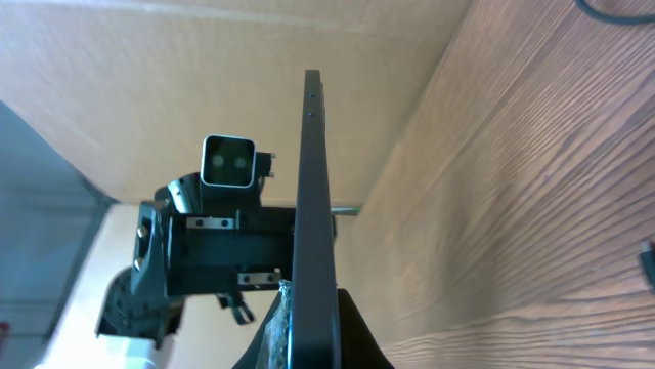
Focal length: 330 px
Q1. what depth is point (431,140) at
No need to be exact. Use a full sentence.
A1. From the viewpoint of this photo, point (431,140) is 0.54 m away.

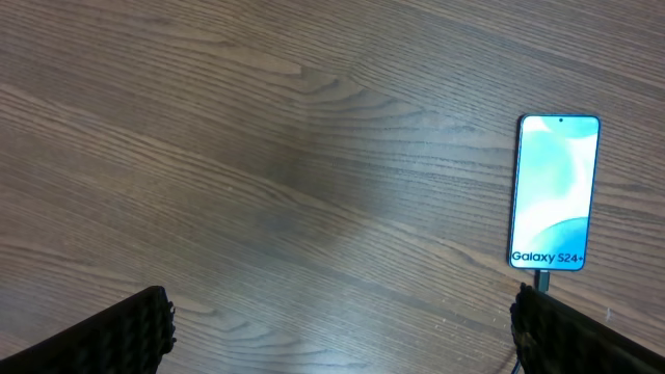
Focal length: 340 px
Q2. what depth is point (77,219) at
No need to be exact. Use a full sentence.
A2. From the viewpoint of this photo, point (77,219) is 0.38 m away.

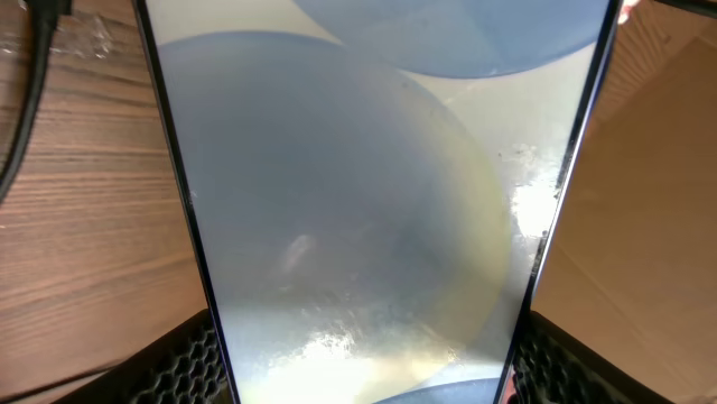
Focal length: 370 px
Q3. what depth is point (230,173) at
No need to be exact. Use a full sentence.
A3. From the viewpoint of this photo, point (230,173) is 0.07 m away.

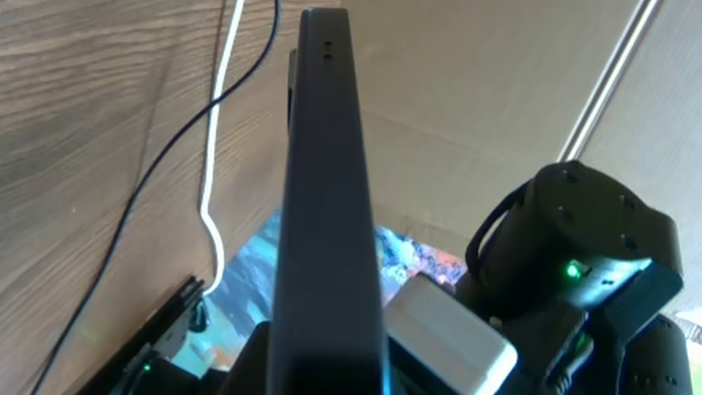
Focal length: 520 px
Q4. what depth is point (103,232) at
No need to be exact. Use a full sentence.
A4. From the viewpoint of this photo, point (103,232) is 0.44 m away.

